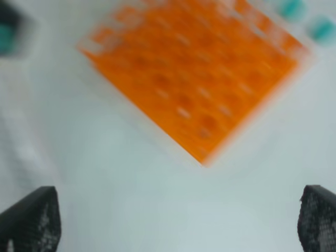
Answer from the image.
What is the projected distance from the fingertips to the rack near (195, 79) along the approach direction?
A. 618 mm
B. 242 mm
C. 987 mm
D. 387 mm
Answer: B
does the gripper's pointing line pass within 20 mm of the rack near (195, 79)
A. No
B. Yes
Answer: A
